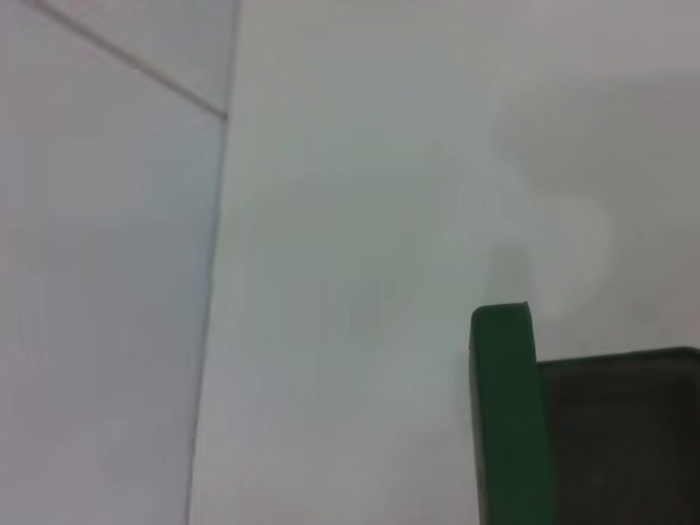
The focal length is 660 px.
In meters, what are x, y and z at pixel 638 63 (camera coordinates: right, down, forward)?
(0.130, -0.089, 0.297)

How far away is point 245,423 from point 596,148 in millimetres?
232

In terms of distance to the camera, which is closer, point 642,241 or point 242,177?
point 642,241

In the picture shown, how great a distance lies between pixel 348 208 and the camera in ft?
1.232

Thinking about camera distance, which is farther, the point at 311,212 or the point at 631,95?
the point at 311,212

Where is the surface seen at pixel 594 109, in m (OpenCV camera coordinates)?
(0.114, -0.070, 0.303)

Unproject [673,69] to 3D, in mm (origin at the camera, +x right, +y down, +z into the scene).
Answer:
(141, -84, 287)

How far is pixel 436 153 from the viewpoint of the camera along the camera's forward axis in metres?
0.349

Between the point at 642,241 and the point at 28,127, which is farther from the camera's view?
the point at 28,127

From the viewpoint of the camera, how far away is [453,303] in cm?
31.7

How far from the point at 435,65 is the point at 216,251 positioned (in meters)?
0.177

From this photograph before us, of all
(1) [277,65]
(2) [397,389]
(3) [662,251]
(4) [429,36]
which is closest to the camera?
(3) [662,251]

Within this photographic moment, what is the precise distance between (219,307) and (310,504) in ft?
0.449

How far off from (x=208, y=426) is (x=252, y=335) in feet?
0.194

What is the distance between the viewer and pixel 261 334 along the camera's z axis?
0.388 metres

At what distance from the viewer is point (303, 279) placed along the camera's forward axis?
0.381m

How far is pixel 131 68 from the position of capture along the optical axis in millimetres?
380

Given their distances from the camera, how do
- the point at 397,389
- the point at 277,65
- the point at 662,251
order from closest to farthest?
the point at 662,251 < the point at 397,389 < the point at 277,65

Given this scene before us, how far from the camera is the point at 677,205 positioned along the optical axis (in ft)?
0.884

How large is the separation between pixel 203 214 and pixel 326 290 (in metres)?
0.099

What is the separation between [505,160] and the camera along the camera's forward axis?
1.059 feet

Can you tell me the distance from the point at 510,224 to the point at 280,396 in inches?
6.09

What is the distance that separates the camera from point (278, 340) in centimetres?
37.9
